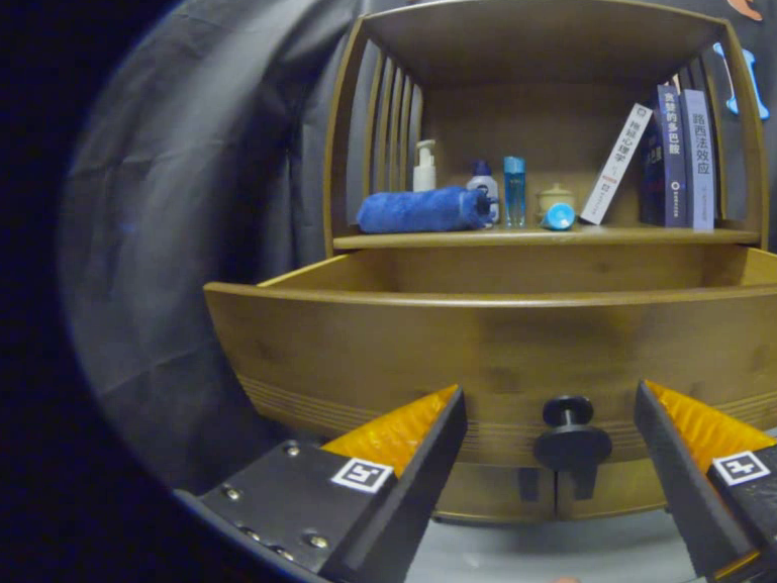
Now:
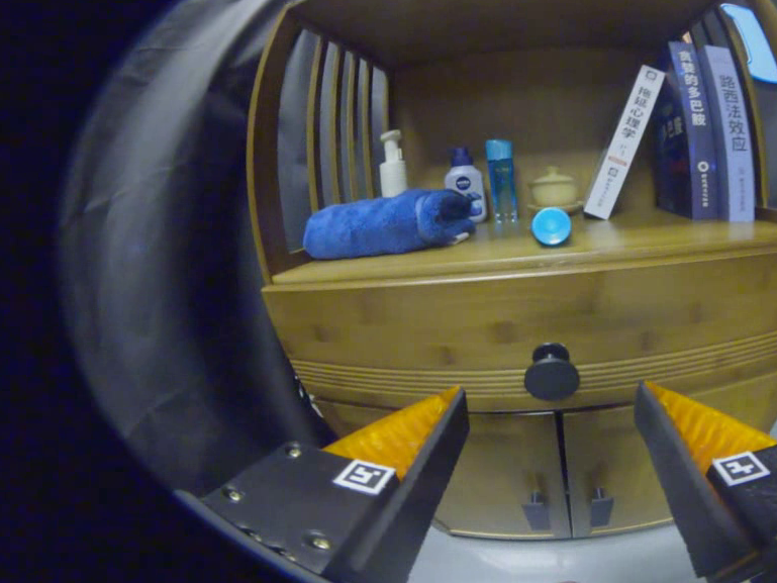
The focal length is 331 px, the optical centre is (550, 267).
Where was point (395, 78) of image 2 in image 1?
[429, 95]
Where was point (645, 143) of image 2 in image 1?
[632, 167]
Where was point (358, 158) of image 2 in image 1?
[397, 159]
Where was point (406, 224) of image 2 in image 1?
[451, 209]
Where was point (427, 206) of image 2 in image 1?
[468, 197]
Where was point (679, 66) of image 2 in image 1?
[663, 105]
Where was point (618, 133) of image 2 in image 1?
[611, 158]
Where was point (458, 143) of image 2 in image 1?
[480, 157]
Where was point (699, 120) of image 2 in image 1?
[675, 149]
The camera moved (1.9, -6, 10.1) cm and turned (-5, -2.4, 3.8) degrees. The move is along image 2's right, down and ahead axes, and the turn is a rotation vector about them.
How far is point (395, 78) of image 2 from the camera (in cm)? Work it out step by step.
Same point in image 1: (429, 95)
Lens distortion: too large to triangulate
Depth by eye ≈ 48.0 cm
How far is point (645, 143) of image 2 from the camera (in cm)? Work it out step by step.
Same point in image 1: (632, 167)
Lens distortion: too large to triangulate
Depth by eye ≈ 52.3 cm
